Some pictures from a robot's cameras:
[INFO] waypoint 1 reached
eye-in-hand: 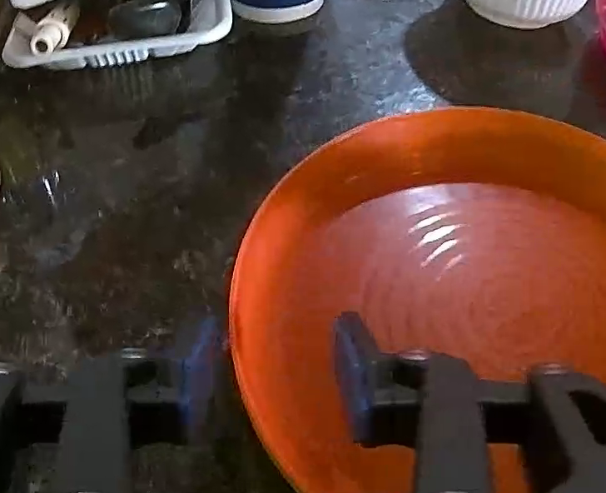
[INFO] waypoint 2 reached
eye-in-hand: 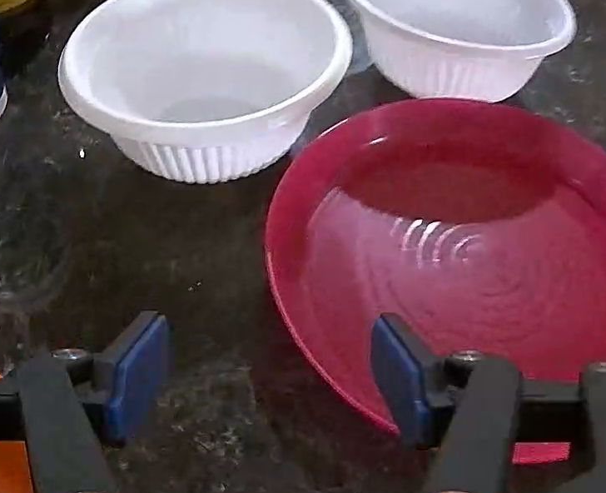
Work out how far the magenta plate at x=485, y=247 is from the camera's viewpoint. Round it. Somewhere near 27 cm.
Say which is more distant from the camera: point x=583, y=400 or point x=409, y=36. The more distant is point x=409, y=36.
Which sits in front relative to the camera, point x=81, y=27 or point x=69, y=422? Pretty sure it's point x=69, y=422.
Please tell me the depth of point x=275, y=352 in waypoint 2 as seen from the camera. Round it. 24 cm.
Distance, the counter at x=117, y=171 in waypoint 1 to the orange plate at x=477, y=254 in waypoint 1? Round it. Somewhere around 16 cm.
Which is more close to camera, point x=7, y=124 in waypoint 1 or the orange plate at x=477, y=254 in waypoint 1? Looks like the orange plate at x=477, y=254 in waypoint 1.
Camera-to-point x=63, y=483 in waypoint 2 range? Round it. It's 7 cm away.
